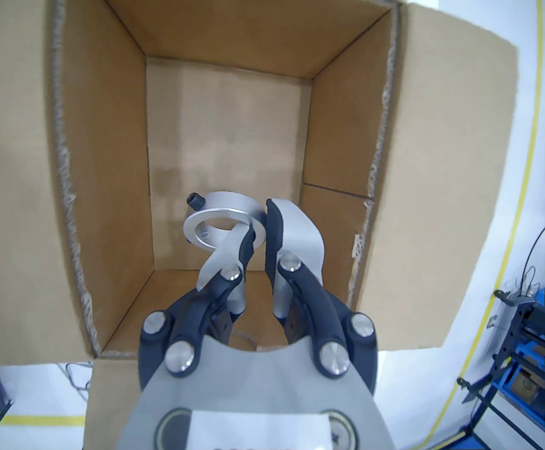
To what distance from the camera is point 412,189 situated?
16.1cm

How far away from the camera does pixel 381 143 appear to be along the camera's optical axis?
0.158 metres

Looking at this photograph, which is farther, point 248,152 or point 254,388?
point 248,152

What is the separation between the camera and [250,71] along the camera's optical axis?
262 millimetres

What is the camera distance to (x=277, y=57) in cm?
22.7

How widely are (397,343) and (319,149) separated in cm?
23.5

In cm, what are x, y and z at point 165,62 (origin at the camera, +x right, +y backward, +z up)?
(-12.3, -24.2, 19.5)

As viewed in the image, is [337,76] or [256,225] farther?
[337,76]

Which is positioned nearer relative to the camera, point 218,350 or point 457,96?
point 218,350

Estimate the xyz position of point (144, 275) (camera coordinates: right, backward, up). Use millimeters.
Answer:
(-159, -268, -75)

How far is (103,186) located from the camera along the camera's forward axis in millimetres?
171

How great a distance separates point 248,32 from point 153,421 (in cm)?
26.8

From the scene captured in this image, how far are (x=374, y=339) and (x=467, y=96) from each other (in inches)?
8.13

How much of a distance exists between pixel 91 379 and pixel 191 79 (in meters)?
0.332

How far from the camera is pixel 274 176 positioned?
303mm

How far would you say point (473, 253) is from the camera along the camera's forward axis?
179 millimetres

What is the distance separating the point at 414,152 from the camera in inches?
6.06

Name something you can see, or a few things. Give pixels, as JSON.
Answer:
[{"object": "silver metal ring", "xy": [213, 214]}]
